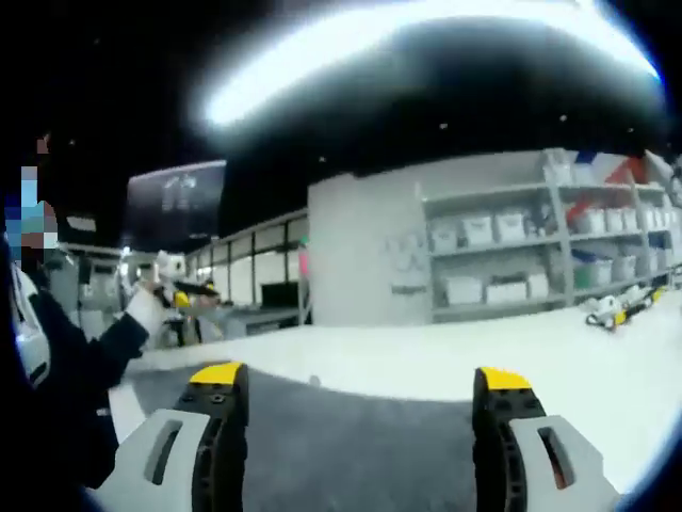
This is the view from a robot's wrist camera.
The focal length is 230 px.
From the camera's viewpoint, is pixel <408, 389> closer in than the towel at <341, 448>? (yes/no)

No.

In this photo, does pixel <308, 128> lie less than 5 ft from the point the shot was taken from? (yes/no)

No.

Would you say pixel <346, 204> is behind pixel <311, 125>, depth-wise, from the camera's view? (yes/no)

Yes.

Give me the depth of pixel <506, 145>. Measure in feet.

7.4 ft.

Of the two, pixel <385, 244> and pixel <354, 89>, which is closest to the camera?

Pixel <354, 89>.

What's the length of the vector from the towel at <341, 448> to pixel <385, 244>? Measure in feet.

9.4 ft.

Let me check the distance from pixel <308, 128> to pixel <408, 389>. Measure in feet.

9.6 ft.

